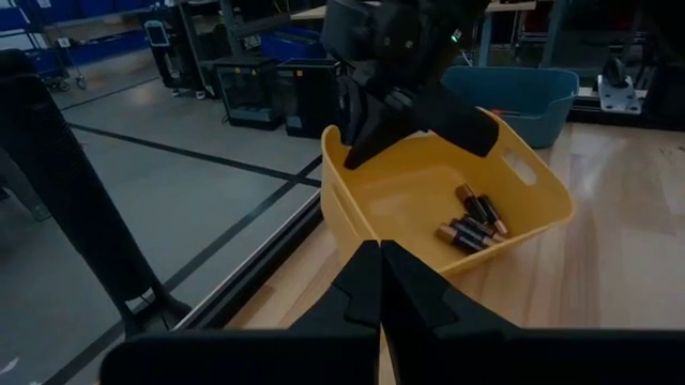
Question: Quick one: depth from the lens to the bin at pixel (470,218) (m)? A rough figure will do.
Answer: 0.3

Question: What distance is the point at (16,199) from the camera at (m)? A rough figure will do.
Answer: 2.3

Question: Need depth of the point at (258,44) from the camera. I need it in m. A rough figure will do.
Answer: 3.5

